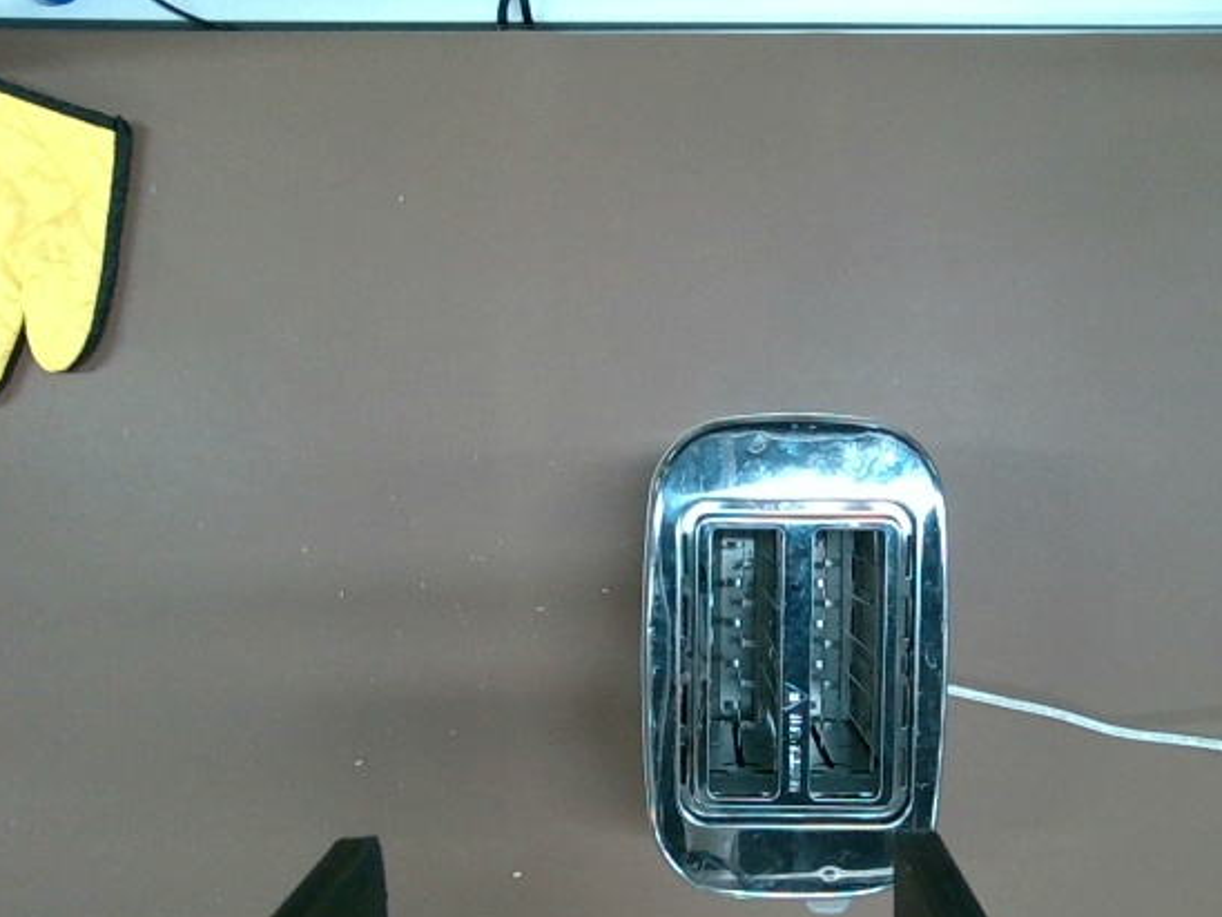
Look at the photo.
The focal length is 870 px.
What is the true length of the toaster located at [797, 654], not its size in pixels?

about 24.2 centimetres

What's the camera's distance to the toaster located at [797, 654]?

about 44.0 centimetres

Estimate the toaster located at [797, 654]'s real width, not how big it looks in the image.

about 15.5 centimetres

